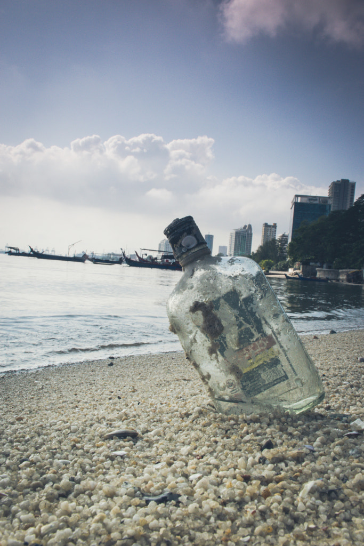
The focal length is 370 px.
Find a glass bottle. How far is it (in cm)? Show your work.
Pixel: (236, 331)
Edges: (169, 226), (295, 412)
Span in pixels = sqrt((295 - 169)**2 + (412 - 226)**2) = 225 px
Physical span ~ 16.1 cm
Distance = focal length * physical span / span in pixels = 370 * 16.1 / 225 = 26.5 cm
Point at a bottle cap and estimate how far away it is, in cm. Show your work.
Pixel: (186, 240)
Edges: (176, 218), (195, 258)
Span in pixels = sqrt((195 - 176)**2 + (258 - 218)**2) = 44 px
Physical span ~ 3.4 cm
Distance = focal length * physical span / span in pixels = 370 * 3.4 / 44 = 28.6 cm
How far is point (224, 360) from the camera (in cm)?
26.4
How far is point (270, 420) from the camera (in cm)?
26.2
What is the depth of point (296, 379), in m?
0.262
